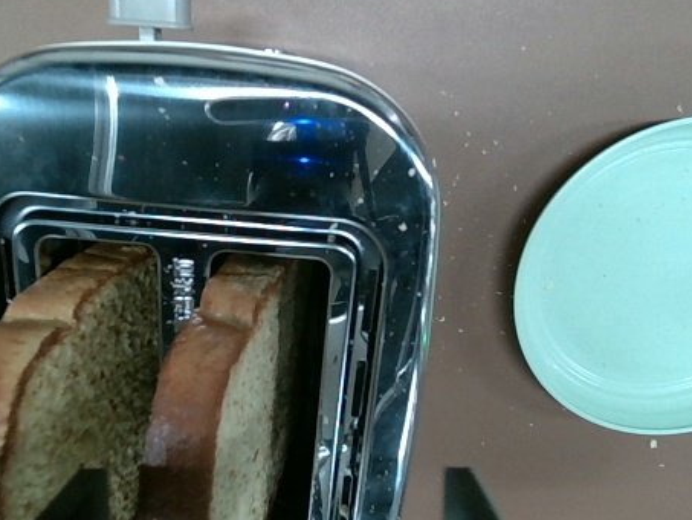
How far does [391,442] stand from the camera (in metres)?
0.198

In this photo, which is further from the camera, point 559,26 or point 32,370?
point 559,26

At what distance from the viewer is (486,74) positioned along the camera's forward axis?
13.23 inches

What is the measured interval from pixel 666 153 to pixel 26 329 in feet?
1.099

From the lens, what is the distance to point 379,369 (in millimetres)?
188

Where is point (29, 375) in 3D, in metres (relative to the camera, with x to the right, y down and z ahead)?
(-0.079, 0.029, 0.144)

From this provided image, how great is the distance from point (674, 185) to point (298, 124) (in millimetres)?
279

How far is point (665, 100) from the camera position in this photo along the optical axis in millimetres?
344

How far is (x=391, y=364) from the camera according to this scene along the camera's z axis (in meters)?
0.188

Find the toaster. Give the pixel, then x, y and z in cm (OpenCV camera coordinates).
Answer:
(387, 237), at (1.2, -0.6, 17.3)

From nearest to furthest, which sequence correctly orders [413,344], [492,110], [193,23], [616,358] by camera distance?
1. [413,344]
2. [193,23]
3. [492,110]
4. [616,358]

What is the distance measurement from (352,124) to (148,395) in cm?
12.7

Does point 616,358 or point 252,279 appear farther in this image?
point 616,358

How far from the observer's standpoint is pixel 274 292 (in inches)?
6.97

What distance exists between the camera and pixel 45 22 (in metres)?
0.317

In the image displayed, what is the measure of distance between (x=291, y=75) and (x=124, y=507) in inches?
6.27

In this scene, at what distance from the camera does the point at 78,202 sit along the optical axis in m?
0.165

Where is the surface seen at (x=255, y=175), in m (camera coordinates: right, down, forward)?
(-0.025, -0.024, 0.164)
